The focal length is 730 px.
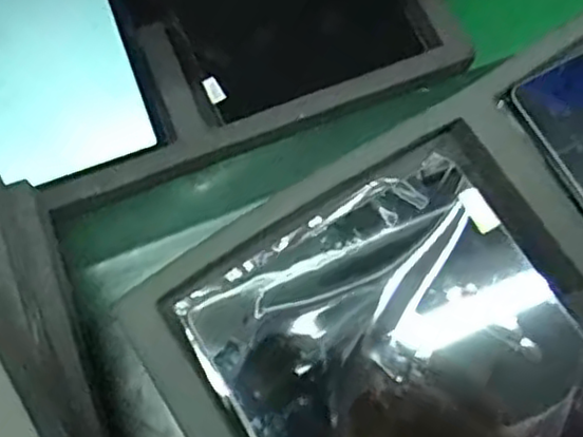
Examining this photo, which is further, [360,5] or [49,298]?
[360,5]

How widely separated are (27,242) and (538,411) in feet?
1.57

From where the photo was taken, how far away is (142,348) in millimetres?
360

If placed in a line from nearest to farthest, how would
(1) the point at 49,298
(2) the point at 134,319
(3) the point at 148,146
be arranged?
1. (2) the point at 134,319
2. (1) the point at 49,298
3. (3) the point at 148,146

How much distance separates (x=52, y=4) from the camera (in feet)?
1.86

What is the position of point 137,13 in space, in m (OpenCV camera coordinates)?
(-0.124, -0.165, 0.567)

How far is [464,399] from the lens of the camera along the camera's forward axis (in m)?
0.71

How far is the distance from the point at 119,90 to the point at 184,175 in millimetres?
90

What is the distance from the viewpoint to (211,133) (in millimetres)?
510

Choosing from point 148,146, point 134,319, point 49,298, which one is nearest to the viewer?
point 134,319

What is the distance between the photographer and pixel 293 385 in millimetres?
746

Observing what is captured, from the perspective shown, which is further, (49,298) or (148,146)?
(148,146)

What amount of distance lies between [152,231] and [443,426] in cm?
35.3

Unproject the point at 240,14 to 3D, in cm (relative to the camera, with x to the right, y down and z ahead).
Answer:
(-4.2, -16.6, 57.9)

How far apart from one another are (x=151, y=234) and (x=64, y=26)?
186 millimetres

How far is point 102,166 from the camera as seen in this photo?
1.708 feet

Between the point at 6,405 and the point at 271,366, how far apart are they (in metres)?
0.47

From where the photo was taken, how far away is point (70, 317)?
1.356 feet

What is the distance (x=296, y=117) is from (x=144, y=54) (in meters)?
0.13

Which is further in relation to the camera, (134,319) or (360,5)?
(360,5)

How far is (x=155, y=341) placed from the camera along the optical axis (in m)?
0.36

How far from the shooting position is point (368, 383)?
0.73 metres

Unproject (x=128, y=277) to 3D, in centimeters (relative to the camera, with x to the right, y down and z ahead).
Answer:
(-11.6, 4.1, 51.8)
